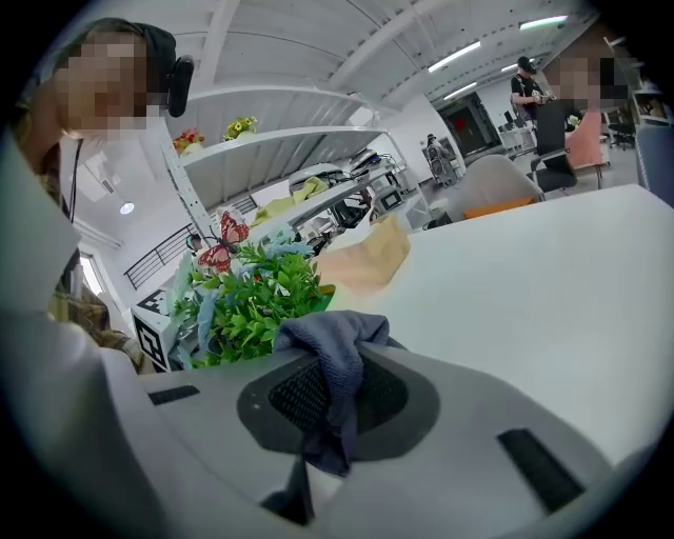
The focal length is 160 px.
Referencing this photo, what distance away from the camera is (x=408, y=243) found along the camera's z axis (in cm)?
30.0

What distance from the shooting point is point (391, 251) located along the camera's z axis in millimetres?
265

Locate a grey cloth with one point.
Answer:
[335, 352]

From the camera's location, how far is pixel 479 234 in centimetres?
21.7

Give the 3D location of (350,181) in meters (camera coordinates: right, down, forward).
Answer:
(0.047, -0.523, 0.928)

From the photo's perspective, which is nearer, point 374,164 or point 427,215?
point 374,164

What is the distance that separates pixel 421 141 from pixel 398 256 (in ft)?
18.696

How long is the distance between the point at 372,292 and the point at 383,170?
1323mm

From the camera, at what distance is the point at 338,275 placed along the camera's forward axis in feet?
1.067

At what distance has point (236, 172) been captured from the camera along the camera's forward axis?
30.14 inches

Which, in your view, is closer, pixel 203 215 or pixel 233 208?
pixel 203 215

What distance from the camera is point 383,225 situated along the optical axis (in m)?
0.262

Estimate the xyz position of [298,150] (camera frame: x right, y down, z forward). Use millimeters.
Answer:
(-323, -845, 997)

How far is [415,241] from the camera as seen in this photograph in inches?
12.99

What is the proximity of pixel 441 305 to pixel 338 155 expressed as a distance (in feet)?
6.218

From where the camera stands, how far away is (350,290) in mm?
309

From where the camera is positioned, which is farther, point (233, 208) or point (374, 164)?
point (374, 164)

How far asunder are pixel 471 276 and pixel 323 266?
27.1 cm
